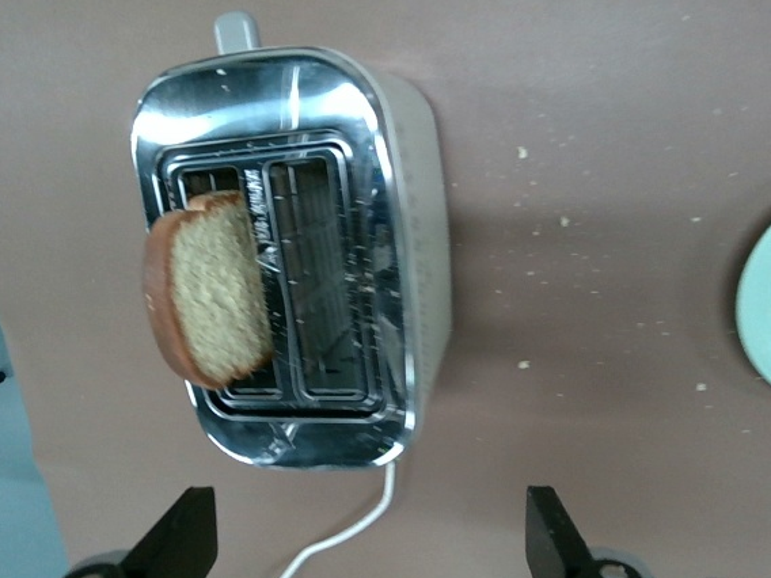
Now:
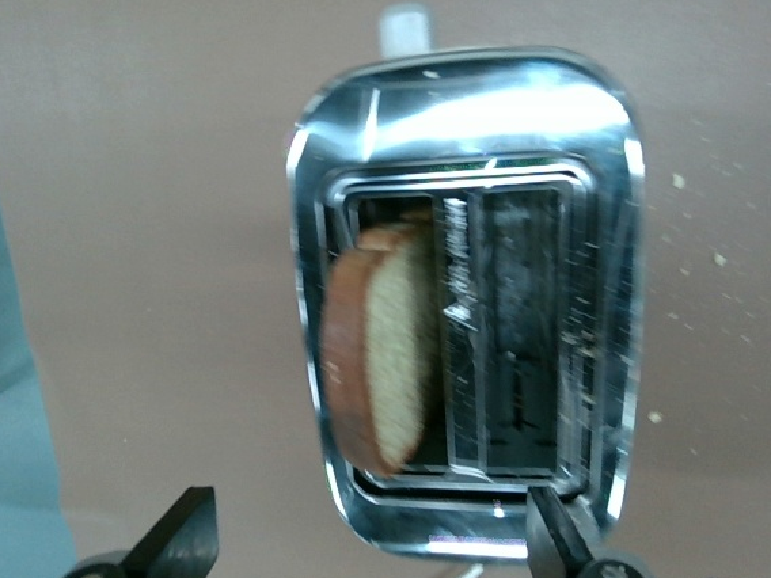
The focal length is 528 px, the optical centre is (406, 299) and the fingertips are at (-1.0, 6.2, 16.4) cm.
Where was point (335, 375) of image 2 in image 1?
[150, 303]
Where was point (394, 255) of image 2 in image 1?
[208, 214]
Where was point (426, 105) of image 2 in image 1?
[221, 96]
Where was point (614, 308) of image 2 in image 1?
[377, 251]
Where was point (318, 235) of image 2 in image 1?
[157, 202]
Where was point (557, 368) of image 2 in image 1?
[346, 303]
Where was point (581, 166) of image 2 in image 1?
[340, 138]
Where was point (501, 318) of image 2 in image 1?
[305, 264]
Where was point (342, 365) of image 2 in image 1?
[154, 296]
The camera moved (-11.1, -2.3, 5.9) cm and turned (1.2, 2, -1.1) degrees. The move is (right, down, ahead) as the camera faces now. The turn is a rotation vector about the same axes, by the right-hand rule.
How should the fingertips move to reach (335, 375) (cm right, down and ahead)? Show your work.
In image 1: (150, 303)
Lens distortion: small
Corrected for the turn = (150, 303) rotated by (-1.2, -2, 1.1) degrees = (127, 309)
Parallax in x = 127 - 335 = -208 px
Pixels from centre = 127 - 406 = -279 px
Depth = (focal length × move right - pixels from centre × move ahead) / parallax = (528 × (-11.1) - (-279) × 5.9) / (-208) = (-5860.8 - (-1646.1)) / (-208) = -4214.7 / (-208) = 20.3 cm
Right of the camera = (x - centre x) × depth / focal length = (335 - 406) × 20.3 / 528 = -2.7 cm
Down from the camera = (y - centre y) × depth / focal length = (375 - 299) × 20.3 / 528 = 2.9 cm
Offset = (right, down, depth) - fingertips = (-2.7, 2.9, 20.3) - (-1.0, 6.2, 16.4) = (-1.7, -3.3, 3.9) cm
Would closing now pinch that exact spot? no
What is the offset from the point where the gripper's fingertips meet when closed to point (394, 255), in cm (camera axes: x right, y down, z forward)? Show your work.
In image 1: (208, 214)
Lens distortion: small
Corrected for the turn = (208, 214) rotated by (-1.2, -2, 1.1) degrees = (189, 220)
Parallax in x = 189 - 394 = -205 px
Pixels from centre = 189 - 406 = -217 px
Depth = (focal length × move right - pixels from centre × move ahead) / parallax = (528 × (-11.1) - (-217) × 5.9) / (-205) = (-5860.8 - (-1280.3)) / (-205) = -4580.5 / (-205) = 22.3 cm
Right of the camera = (x - centre x) × depth / focal length = (394 - 406) × 22.3 / 528 = -0.5 cm
Down from the camera = (y - centre y) × depth / focal length = (255 - 299) × 22.3 / 528 = -1.9 cm
Offset = (right, down, depth) - fingertips = (-0.5, -1.9, 22.3) - (-1.0, 6.2, 16.4) = (0.5, -8.1, 5.9) cm
Would closing now pinch that exact spot? no
